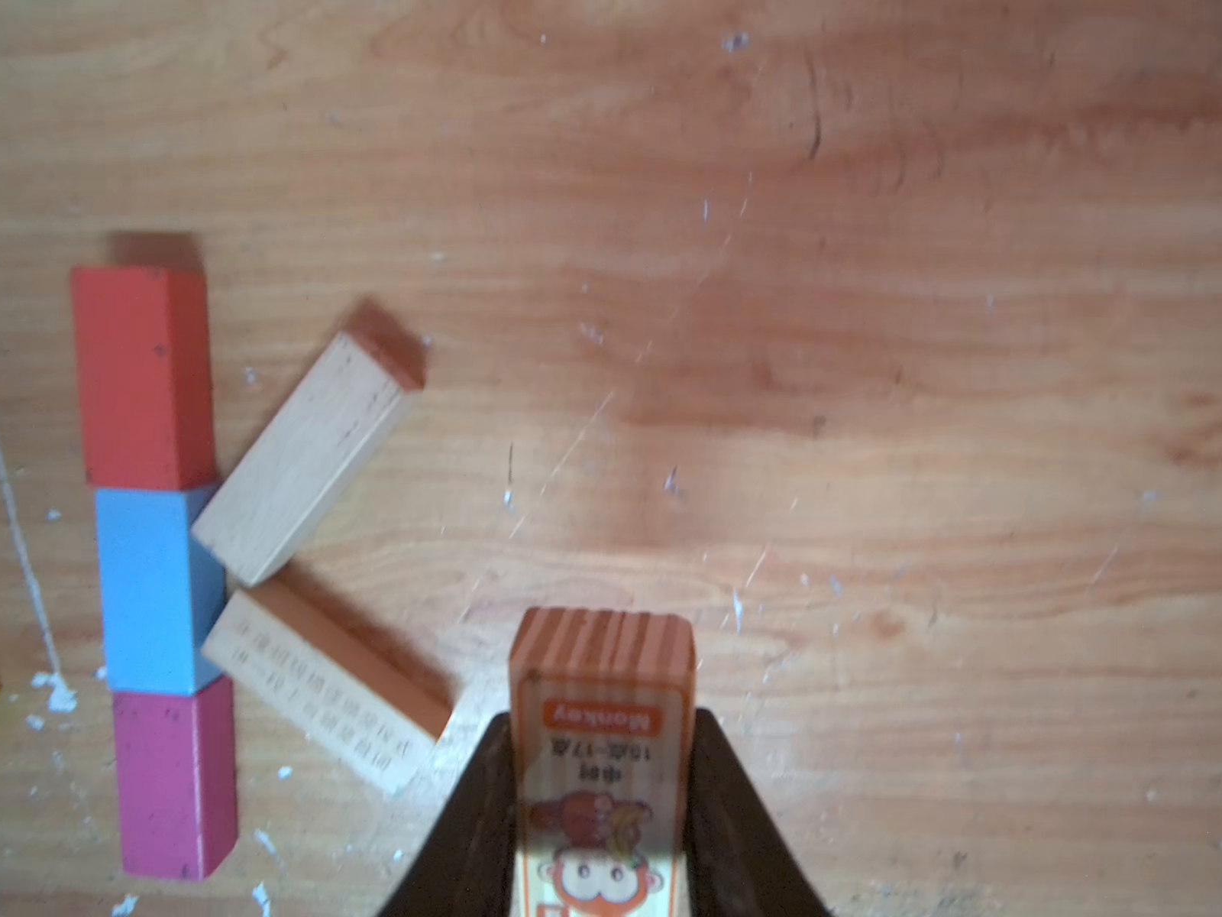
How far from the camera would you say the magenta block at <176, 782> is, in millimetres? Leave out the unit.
165

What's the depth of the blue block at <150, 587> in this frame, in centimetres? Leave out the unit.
15.8

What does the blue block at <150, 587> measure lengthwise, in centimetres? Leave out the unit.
6.0

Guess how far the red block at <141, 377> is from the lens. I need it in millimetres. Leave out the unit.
152

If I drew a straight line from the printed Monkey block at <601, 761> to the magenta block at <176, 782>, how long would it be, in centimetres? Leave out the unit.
17.0

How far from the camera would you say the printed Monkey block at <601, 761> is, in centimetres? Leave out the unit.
8.2

